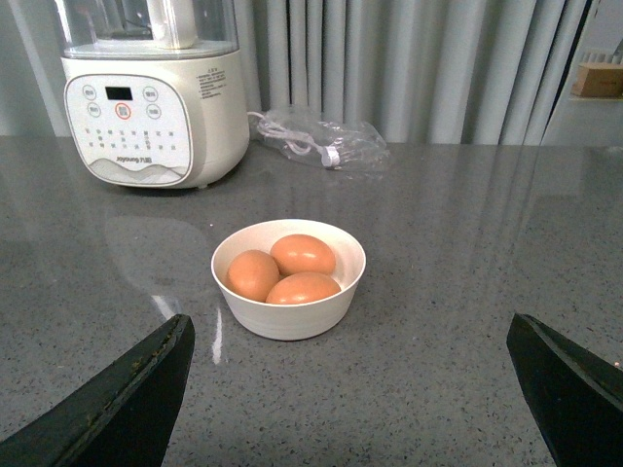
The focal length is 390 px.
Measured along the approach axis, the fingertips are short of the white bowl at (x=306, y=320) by 128 mm.
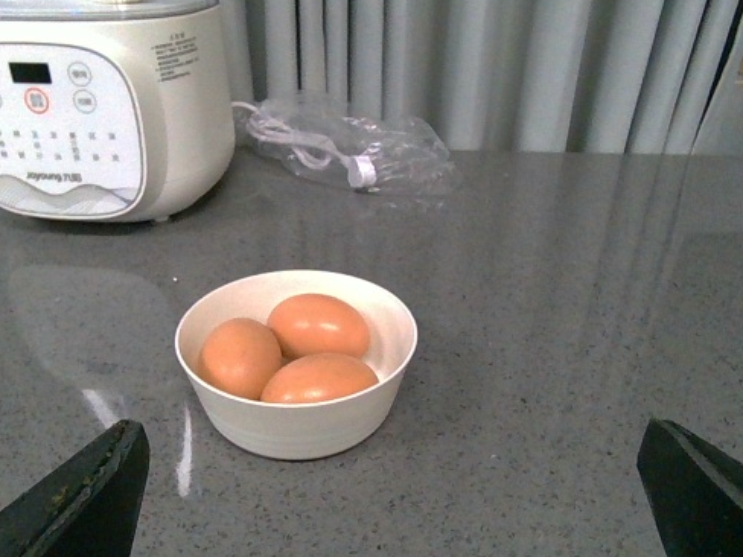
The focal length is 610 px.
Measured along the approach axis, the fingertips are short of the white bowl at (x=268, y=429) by 127 mm.
